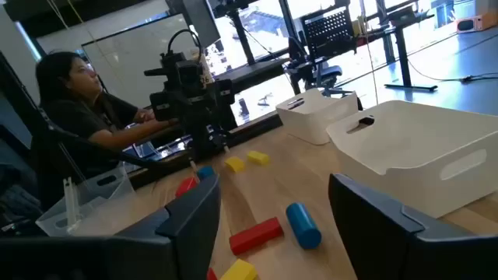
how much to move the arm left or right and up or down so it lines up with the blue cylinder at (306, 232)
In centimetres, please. Correction is 5.4 cm right and 16.0 cm down.
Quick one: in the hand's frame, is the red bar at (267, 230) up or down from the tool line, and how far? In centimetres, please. It's 18.7 cm down.
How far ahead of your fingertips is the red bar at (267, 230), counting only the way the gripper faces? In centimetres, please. Roughly 19.2 cm ahead of the tips.
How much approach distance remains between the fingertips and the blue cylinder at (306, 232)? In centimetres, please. 15.5 cm more.
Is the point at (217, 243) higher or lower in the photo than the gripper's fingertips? In the photo, the point at (217, 243) appears lower than the gripper's fingertips.
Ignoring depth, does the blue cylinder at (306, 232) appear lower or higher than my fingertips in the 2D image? In the 2D image, the blue cylinder at (306, 232) appears lower than the fingertips.
